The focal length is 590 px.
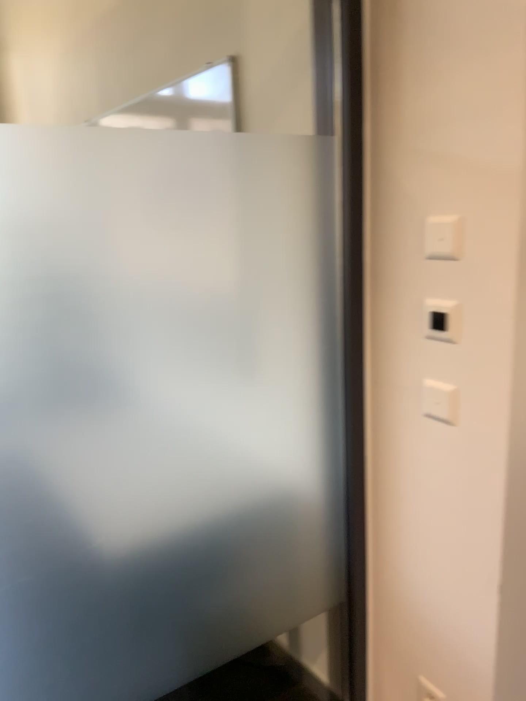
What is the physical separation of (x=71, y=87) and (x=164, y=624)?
2797 millimetres

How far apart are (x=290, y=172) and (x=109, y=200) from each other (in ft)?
1.47

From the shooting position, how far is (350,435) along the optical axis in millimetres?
1545

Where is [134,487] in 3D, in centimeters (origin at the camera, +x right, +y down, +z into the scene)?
(-27, 30, 122)

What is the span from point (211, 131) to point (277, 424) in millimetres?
689

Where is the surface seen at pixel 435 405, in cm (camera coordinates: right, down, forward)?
(40, 14, 135)

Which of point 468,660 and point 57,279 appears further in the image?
point 468,660

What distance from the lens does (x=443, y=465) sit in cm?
135

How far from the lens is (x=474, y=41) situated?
1.12m

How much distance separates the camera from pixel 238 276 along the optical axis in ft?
4.21

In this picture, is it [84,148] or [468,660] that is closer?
[84,148]

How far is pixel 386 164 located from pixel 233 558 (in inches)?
39.3

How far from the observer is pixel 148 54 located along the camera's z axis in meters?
2.33

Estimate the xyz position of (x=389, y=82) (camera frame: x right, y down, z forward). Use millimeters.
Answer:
(287, -588, 1324)

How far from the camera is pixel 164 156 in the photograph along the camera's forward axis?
115cm

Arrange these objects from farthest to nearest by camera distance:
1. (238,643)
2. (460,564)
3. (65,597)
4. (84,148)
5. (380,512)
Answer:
(380,512), (238,643), (460,564), (65,597), (84,148)

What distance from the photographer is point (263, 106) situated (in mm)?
1748

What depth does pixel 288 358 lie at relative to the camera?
1399 millimetres

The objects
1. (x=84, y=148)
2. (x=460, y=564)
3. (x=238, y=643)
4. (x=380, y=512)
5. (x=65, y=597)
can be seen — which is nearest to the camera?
(x=84, y=148)

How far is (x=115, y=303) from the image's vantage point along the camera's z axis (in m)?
1.14

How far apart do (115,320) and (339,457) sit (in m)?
0.73

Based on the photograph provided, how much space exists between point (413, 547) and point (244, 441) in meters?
0.53
